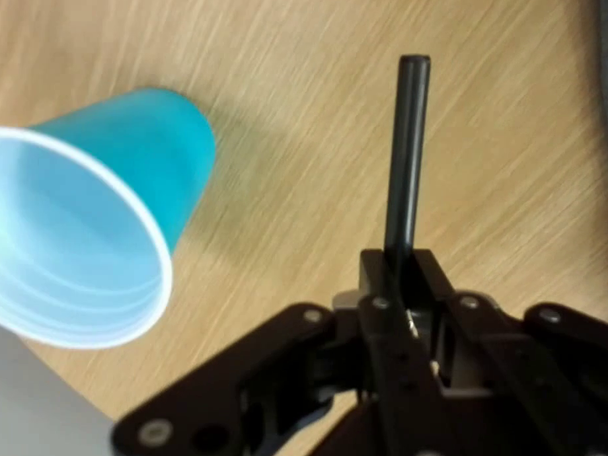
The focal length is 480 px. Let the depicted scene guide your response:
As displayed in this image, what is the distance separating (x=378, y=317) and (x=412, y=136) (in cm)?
5.7

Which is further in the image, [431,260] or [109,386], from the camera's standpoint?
[109,386]

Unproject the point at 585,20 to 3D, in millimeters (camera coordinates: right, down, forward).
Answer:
(124, -92, 214)

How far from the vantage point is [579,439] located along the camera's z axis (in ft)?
0.242

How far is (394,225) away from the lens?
157 millimetres

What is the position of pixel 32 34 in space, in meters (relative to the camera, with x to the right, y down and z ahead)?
(-0.140, -0.100, 0.252)

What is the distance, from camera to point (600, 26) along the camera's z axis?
214 millimetres

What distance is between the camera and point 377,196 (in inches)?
10.66

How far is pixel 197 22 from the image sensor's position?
23.7 centimetres

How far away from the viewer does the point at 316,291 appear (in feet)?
1.024

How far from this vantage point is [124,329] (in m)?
0.188

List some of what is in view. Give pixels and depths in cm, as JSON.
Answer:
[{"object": "cup", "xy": [71, 221], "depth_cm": 22.7}, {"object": "pen", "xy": [407, 151], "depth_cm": 14.8}]

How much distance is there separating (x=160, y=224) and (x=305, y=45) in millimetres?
121

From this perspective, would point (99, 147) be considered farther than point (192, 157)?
No

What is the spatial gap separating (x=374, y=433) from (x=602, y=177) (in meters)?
0.225

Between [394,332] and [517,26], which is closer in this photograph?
[394,332]

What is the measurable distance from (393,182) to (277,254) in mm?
157

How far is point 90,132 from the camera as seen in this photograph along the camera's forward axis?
172mm
